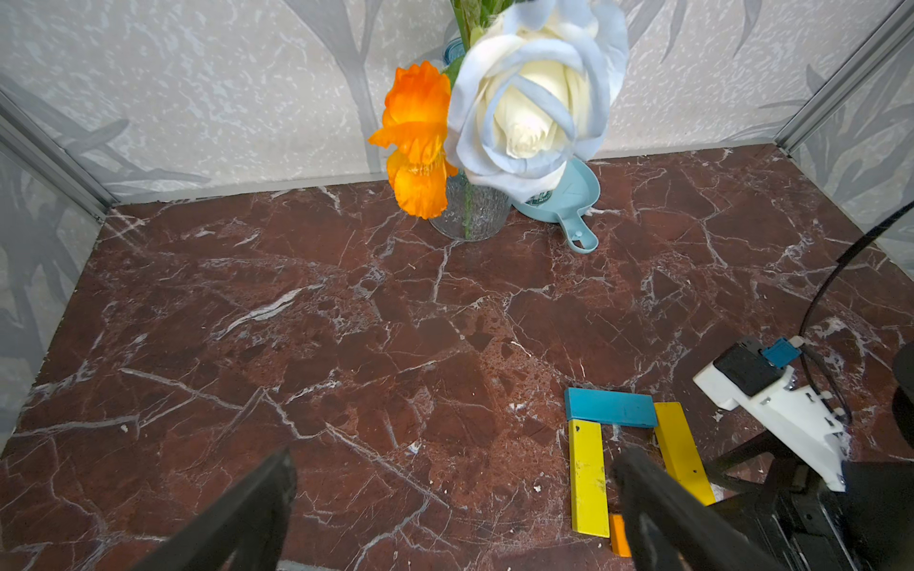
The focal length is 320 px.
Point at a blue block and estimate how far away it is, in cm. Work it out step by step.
Location: (604, 407)
Edges: (565, 403), (655, 412)
Size in pixels = √((655 − 565)² + (412 − 403)²) = 90 px
Physical size ≈ 9.4 cm
Depth = focal length × physical size ÷ size in pixels = 320 × 9.4 ÷ 90 = 33.4 cm
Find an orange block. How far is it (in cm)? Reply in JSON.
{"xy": [614, 534], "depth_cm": 28.2}
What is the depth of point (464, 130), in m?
0.144
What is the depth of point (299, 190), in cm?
47.5
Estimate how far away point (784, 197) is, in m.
0.535
